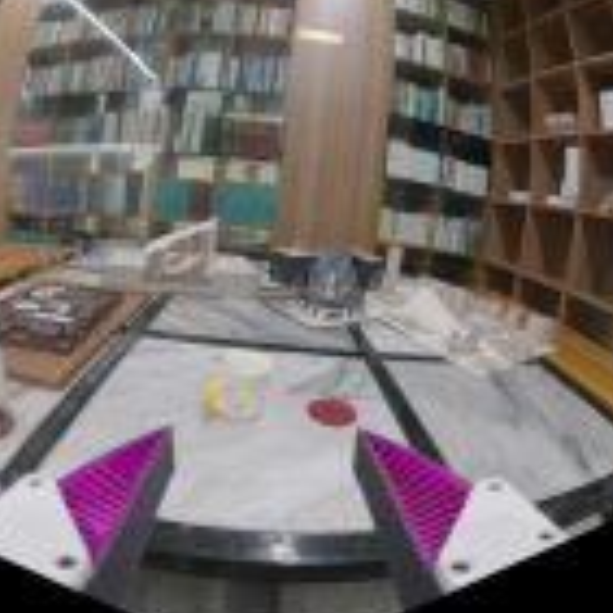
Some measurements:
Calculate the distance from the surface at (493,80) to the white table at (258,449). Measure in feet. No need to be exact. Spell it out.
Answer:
eleven feet
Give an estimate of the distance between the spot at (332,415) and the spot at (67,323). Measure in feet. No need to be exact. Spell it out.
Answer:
two feet
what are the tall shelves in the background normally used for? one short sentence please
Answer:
they're used for storing and displaying books.
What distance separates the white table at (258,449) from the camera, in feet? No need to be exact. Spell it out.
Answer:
two feet
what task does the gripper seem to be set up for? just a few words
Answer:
moving a cup on a table
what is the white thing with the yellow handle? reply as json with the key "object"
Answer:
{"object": "mug"}
